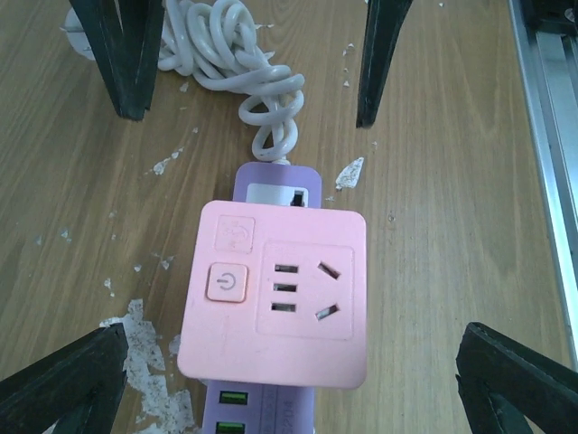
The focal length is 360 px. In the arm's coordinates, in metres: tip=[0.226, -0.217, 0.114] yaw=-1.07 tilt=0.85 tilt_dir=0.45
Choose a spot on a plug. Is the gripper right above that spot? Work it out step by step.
Plug: at (275, 309)
Going straight down, the gripper lands at: (287, 350)
Error right in the picture ~ -0.004 m
Error up in the picture ~ 0.014 m
Picture right, in the arm's axes = (cos(yaw), sin(yaw)) = (cos(-1.07), sin(-1.07)) = (0.480, -0.877)
Picture up, in the arm's axes = (-sin(yaw), cos(yaw)) = (0.877, 0.480)
Move = error right * picture right + error up * picture up = -0.004 * (0.480, -0.877) + 0.014 * (0.877, 0.480) = (0.010, 0.010) m
New position = tip + move = (0.226, -0.217) + (0.010, 0.010) = (0.236, -0.207) m
Distance to move = sqrt(0.010**2 + 0.010**2) = 0.014 m
Lined up (within 0.02 m)? 0.014 < 0.02, so yes
